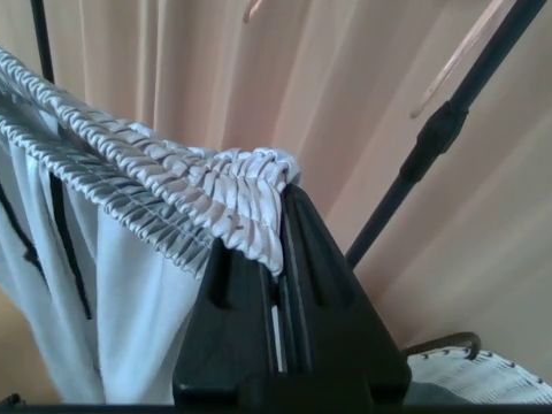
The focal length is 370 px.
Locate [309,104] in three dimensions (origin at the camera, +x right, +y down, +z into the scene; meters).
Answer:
(0.060, -0.187, 0.694)

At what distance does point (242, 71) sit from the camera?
0.677 m

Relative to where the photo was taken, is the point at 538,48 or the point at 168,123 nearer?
the point at 538,48

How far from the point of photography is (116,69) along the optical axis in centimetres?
79.2

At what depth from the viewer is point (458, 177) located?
26.08 inches

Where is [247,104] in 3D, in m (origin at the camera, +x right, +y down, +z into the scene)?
(-0.054, -0.191, 0.697)

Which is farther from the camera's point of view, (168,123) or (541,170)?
(168,123)

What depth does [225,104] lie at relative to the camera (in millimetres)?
734

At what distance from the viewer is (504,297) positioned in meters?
0.787

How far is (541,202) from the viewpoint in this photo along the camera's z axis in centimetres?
64.4

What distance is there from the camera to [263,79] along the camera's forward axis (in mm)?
661

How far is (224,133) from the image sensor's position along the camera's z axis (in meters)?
0.767

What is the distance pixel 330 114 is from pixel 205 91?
0.270m

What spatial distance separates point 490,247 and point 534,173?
0.168m

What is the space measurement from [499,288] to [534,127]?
0.347 m

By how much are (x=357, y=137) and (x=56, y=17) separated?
2.386ft

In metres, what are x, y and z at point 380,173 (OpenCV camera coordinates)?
(0.190, -0.063, 0.719)

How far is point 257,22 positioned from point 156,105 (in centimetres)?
30.0

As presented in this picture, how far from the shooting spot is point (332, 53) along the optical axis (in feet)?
2.039

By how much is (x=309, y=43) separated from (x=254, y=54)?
0.093m

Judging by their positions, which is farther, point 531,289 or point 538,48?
point 531,289
